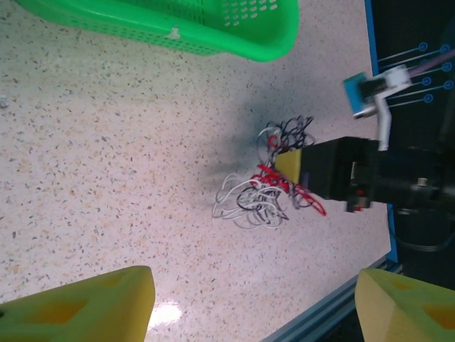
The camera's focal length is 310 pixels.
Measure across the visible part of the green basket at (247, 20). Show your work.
Real size ≈ 21.4 cm
Opposite edges: (55, 21), (297, 21)
Size in the image = 297 - 55 = 242 px
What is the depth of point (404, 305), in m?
0.067
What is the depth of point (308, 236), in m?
0.458
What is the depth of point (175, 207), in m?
0.308
